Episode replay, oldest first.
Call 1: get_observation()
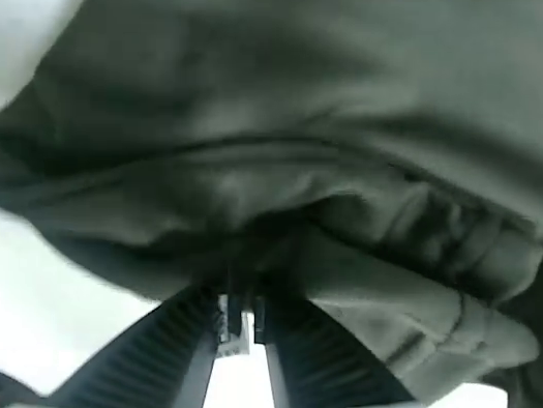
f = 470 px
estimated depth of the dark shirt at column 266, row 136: 127 mm
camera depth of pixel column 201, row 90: 122 mm
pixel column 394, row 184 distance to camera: 131 mm
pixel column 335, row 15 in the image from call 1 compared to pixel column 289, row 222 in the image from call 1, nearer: pixel column 335, row 15 in the image from call 1
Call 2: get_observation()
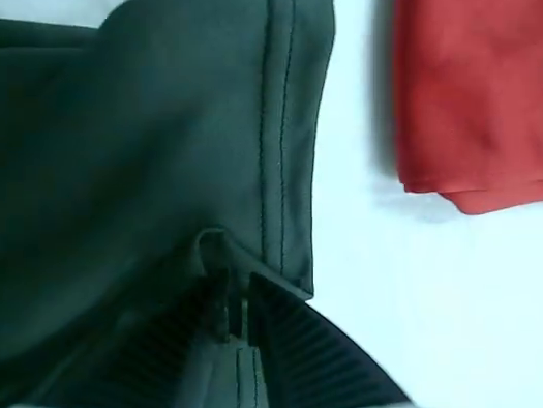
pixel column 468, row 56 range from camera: 138 mm
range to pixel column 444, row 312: 171 mm
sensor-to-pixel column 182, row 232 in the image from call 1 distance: 138 mm
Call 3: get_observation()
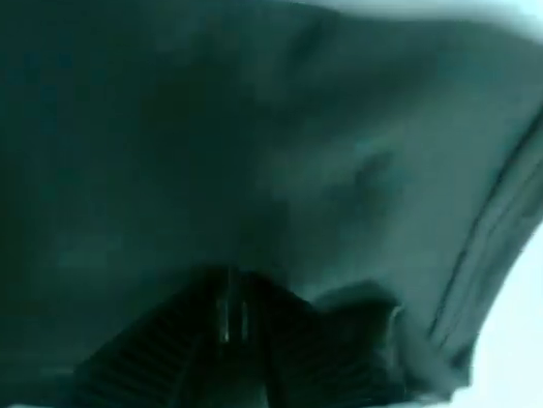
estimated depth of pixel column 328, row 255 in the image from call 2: 168 mm
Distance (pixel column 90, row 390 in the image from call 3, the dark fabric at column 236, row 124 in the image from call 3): 71 mm
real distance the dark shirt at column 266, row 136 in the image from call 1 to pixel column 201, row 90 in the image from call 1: 21 mm
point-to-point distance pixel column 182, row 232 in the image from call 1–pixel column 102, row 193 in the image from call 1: 25 mm
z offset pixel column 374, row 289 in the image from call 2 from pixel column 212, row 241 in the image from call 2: 23 mm
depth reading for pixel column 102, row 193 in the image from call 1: 135 mm
